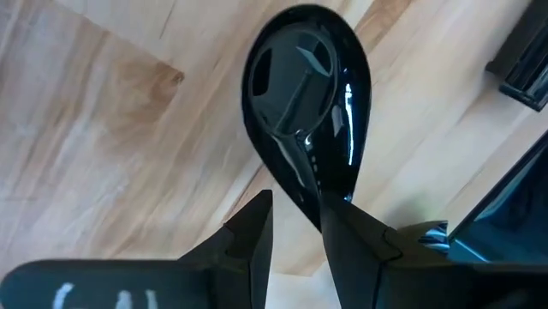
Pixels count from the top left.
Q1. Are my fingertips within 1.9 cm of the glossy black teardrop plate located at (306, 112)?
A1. No.

